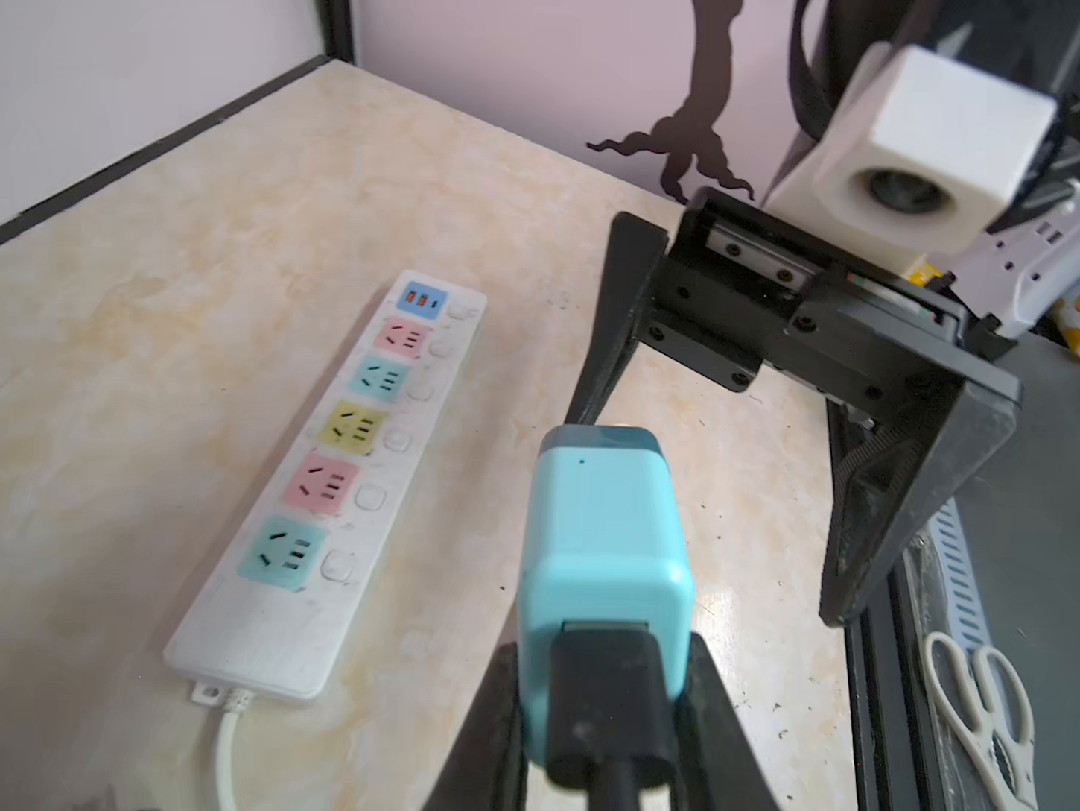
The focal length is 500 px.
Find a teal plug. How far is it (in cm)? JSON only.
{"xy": [604, 546], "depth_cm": 7.3}
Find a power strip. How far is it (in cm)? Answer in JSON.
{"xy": [261, 633], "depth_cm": 25.9}
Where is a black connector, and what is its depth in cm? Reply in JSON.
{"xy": [608, 707], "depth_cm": 6.2}
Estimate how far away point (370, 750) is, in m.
0.267
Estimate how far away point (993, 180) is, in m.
0.096
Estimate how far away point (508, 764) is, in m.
0.064
